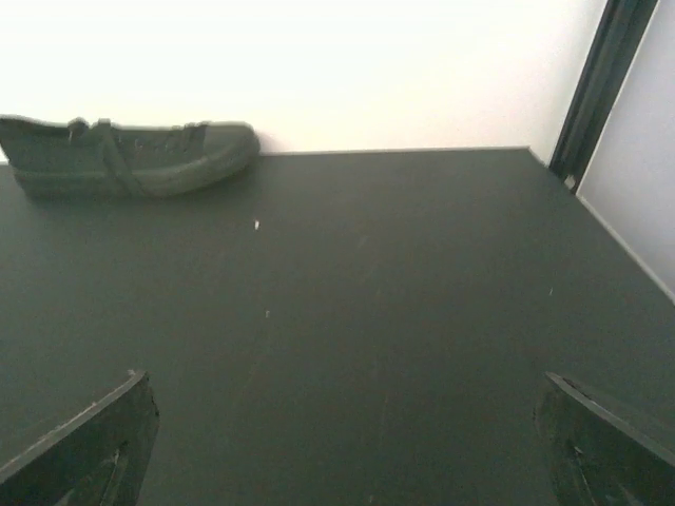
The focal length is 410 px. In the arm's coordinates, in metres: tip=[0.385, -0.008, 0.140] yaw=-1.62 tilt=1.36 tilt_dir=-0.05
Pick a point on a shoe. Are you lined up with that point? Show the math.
Shoe: pixel (74, 158)
Going straight down, the gripper lands: below the image
Gap right in the image ≈ -0.259 m
Gap up in the image ≈ 0.313 m
Image right, in the arm's axes = (cos(yaw), sin(yaw)) = (cos(-1.62), sin(-1.62)) = (-0.049, -0.999)
Image up, in the arm's axes = (-sin(yaw), cos(yaw)) = (0.999, -0.049)
Move = gap right × image right + gap up × image up = -0.259 × (-0.049, -0.999) + 0.313 × (0.999, -0.049) = (0.325, 0.243) m
New position = tip + move = (0.385, -0.008) + (0.325, 0.243) = (0.710, 0.235) m
Distance to move = √(0.325² + 0.243²) = 0.406 m
Lined up (within 0.02 m)? 0.406 ≥ 0.02, so no
